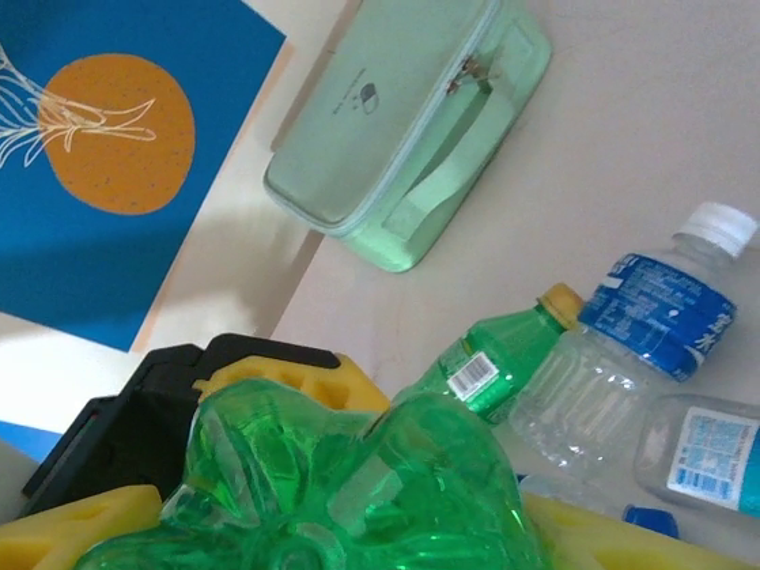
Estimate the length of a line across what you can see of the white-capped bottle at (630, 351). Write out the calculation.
Real size ≈ 15.9 cm
Edges: (551, 461), (734, 209)
Size in pixels = √((734 - 551)² + (461 - 209)²) = 311 px
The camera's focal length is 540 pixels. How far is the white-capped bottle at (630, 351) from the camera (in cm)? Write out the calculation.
Depth = focal length · real size / size in pixels = 540 · 15.9 / 311 = 27.6 cm
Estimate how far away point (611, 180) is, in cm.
37.7
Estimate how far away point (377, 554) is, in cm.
6.3
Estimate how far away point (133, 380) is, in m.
0.157
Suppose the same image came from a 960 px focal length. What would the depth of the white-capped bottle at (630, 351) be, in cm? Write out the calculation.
Depth = focal length · real size / size in pixels = 960 · 15.9 / 311 = 49.1 cm
